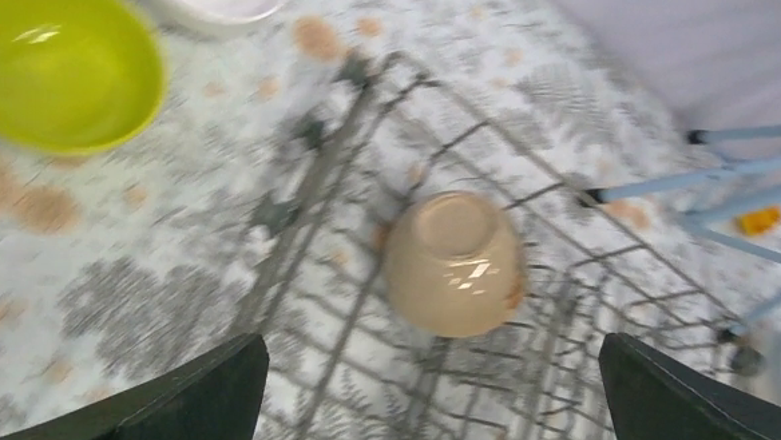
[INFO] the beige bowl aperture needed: 9.9 cm.
